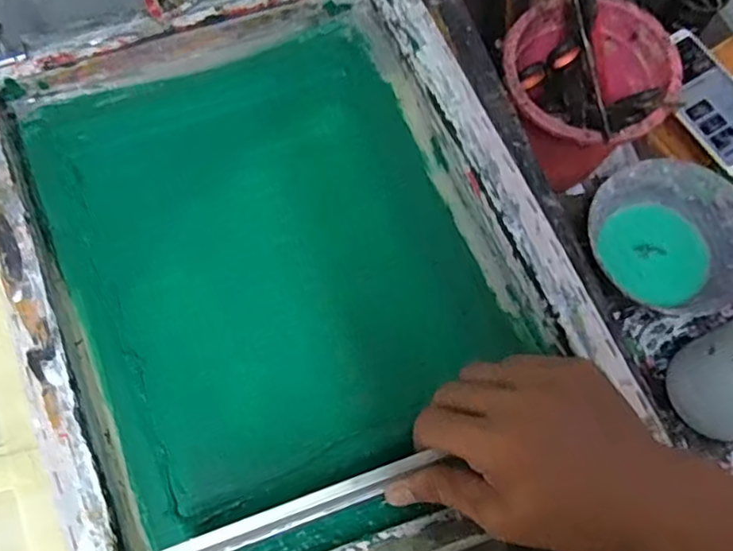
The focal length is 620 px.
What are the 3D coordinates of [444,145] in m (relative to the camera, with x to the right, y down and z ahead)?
(0.054, -0.091, 0.496)

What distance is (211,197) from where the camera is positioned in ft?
1.52

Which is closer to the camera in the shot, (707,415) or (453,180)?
(453,180)

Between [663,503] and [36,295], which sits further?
[36,295]

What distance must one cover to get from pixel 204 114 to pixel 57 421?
0.838 ft

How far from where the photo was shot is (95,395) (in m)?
0.39

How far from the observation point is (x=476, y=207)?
47.9cm

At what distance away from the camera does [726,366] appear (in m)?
0.54

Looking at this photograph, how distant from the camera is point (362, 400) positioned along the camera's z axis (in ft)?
1.37

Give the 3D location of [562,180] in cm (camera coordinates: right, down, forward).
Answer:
(18.9, -8.6, 66.5)

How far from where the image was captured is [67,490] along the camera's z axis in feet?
1.07

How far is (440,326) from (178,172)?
8.78 inches

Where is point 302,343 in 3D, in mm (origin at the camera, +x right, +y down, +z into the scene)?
(-47, 51, 432)

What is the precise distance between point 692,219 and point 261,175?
44.0 centimetres

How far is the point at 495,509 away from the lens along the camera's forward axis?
0.29m

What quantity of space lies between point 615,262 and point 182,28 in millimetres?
460

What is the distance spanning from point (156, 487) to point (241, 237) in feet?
0.61

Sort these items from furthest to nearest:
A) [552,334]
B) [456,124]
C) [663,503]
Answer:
[456,124] → [552,334] → [663,503]

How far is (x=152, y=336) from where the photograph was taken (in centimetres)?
41.6

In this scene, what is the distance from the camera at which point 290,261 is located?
0.45 metres

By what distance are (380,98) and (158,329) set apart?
0.25 m

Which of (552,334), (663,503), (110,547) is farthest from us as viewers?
(552,334)
